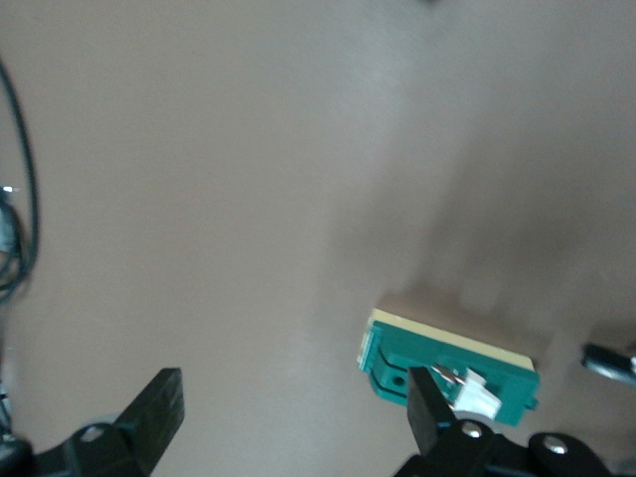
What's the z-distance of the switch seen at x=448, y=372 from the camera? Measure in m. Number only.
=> 0.26
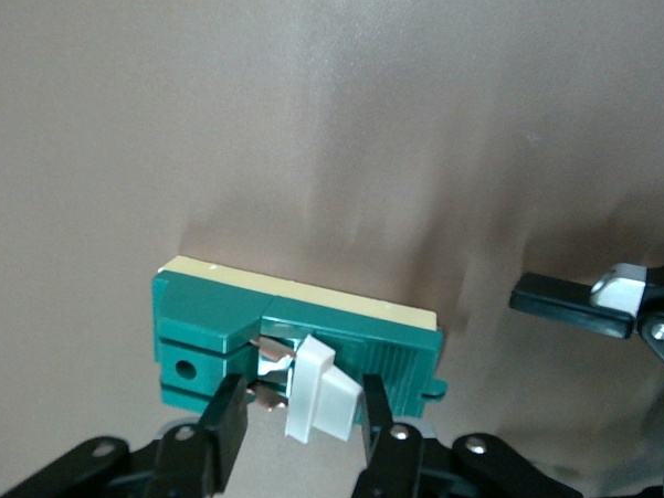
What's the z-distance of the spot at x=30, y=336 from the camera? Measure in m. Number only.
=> 0.23
